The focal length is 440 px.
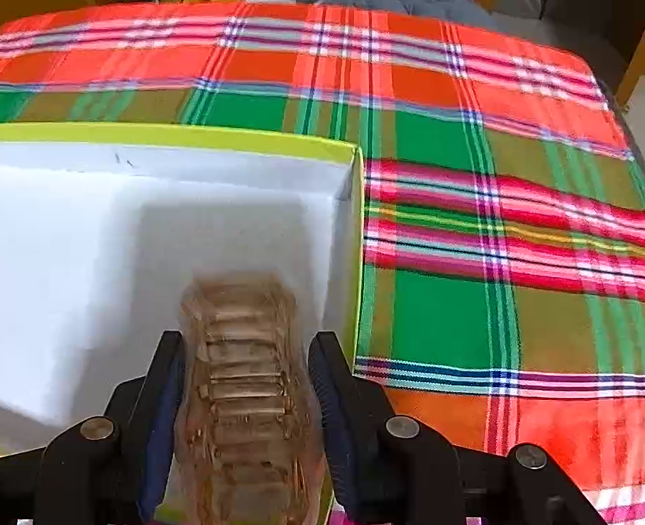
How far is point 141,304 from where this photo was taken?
6.73 inches

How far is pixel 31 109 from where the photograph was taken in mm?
238

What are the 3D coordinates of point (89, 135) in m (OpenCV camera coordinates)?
(-0.114, -0.063, 0.188)

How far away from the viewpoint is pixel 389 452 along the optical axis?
76 millimetres

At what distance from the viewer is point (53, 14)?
31.3cm

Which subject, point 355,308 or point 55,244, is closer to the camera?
point 355,308

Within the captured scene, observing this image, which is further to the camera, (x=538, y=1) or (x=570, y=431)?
(x=538, y=1)

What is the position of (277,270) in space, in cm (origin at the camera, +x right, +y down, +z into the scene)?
(-1.9, 0.3, 18.5)

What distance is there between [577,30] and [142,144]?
1.97 metres

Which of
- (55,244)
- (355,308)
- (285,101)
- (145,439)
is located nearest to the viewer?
(145,439)

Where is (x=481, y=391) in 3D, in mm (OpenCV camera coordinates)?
(66, 52, 164)

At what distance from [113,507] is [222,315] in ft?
0.20

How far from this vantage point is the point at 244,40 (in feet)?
0.92

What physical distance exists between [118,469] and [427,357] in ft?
0.43

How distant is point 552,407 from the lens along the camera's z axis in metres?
0.16

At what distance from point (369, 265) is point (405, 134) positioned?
0.09 m

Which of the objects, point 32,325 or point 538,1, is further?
point 538,1

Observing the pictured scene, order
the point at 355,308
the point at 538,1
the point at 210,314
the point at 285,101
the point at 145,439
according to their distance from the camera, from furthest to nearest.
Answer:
the point at 538,1, the point at 285,101, the point at 355,308, the point at 210,314, the point at 145,439

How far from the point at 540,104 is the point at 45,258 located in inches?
12.59

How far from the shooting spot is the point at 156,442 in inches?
2.94

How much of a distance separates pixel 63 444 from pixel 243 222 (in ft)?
0.47

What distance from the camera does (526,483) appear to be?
0.07 m

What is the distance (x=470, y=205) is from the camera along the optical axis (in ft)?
0.70
